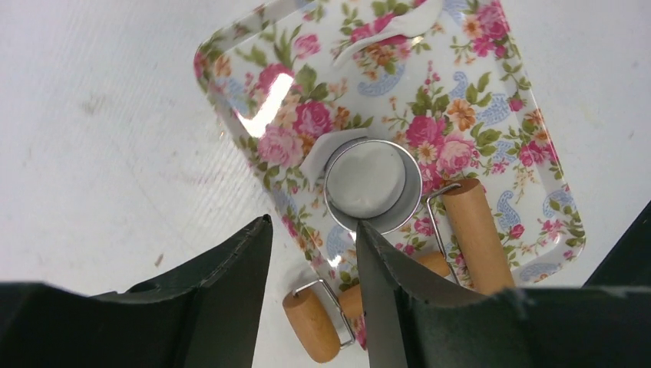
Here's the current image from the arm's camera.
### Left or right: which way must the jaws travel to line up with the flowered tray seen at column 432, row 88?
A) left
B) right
B

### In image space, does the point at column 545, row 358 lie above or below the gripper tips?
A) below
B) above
A

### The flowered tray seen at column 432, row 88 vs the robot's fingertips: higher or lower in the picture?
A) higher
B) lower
A

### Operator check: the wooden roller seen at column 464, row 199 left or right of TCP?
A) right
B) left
A

